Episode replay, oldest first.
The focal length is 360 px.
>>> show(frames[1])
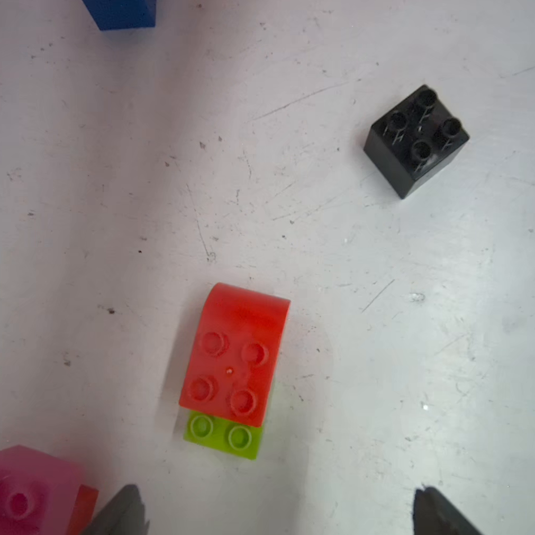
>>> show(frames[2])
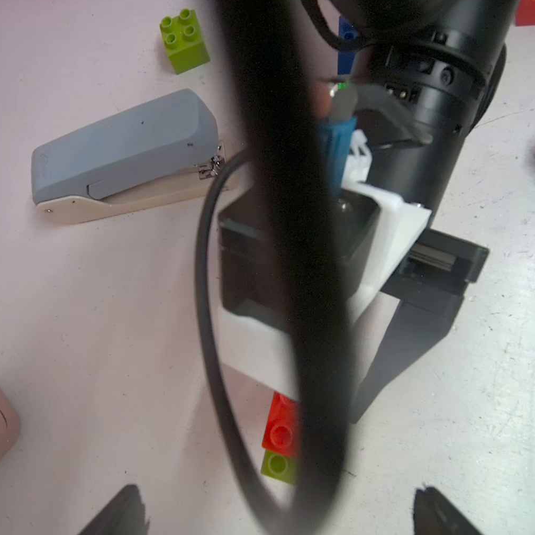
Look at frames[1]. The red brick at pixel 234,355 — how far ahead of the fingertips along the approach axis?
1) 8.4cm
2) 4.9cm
2)
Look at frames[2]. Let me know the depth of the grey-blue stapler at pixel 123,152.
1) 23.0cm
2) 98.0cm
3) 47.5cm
1)
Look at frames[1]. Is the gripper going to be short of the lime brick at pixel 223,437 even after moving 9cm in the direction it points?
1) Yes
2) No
2)
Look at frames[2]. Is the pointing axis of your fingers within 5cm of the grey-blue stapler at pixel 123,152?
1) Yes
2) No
2)
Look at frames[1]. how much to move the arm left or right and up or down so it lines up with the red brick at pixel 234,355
1.5cm to the left; 1.2cm up
